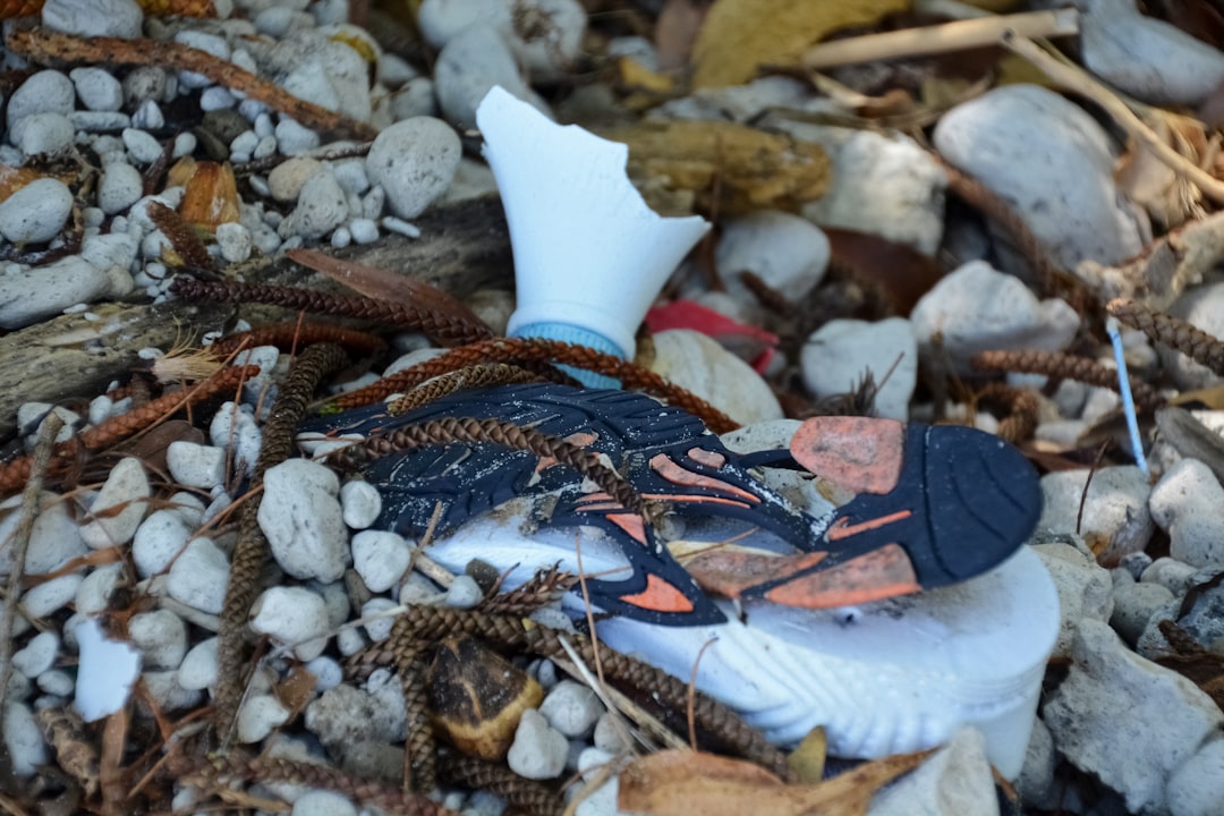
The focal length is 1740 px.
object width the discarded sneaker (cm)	8.0
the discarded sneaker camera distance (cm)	49.2
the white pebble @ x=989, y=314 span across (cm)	4.4
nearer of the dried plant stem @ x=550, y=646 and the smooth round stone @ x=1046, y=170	dried plant stem
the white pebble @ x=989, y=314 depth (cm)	72.3
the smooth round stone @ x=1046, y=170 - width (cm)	5.4
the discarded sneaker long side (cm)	21.2
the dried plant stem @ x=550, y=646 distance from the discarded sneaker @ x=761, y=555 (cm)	6.5
